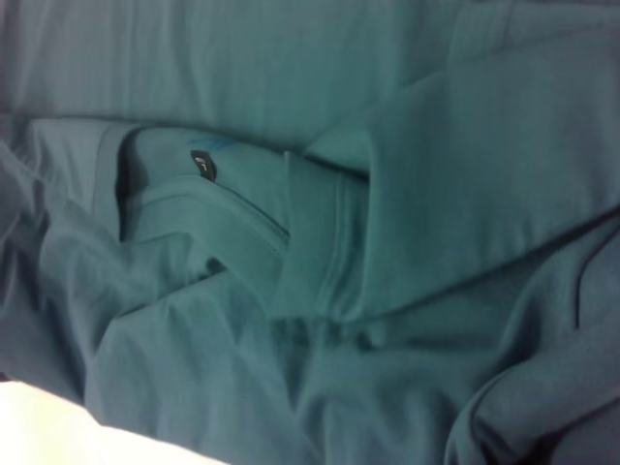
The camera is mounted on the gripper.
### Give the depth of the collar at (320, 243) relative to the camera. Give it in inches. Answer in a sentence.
The distance from the camera to the collar at (320, 243) is 10.3 inches.

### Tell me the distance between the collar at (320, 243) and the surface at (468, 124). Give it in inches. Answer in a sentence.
The Euclidean distance from the collar at (320, 243) to the surface at (468, 124) measures 3.2 inches.

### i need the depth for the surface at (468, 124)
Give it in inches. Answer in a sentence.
The scene depth at the surface at (468, 124) is 8.8 inches.

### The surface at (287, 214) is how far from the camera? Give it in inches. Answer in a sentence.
The surface at (287, 214) has a depth from the camera of 10.8 inches.

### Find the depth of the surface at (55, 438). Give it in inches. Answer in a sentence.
The camera sees the surface at (55, 438) at a depth of 16.1 inches.

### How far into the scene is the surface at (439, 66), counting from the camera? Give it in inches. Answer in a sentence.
The camera is separated from the surface at (439, 66) by 9.0 inches.

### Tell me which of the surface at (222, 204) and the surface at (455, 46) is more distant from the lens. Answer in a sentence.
Seen from the camera, of the surface at (222, 204) and the surface at (455, 46) the further one is the surface at (222, 204).

